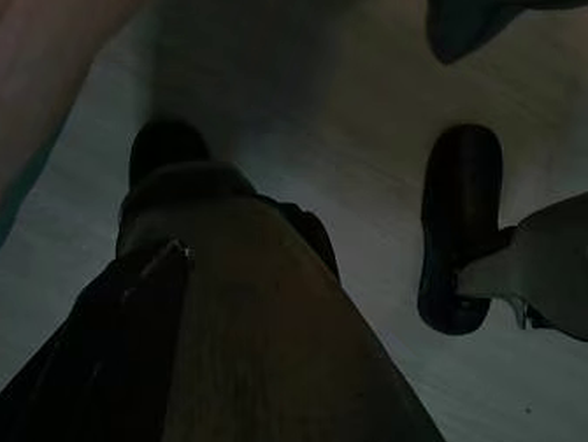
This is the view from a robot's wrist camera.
| 3D dist the pale wood-grain floor located at (x=546, y=120) to the spot at pixel (x=569, y=55) | 6 cm. |
| range the spot at pixel (x=11, y=41) to the spot at pixel (x=355, y=69) | 45 cm. |
| the spot at pixel (x=464, y=111) ↔ the spot at pixel (x=332, y=49) distance | 13 cm. |
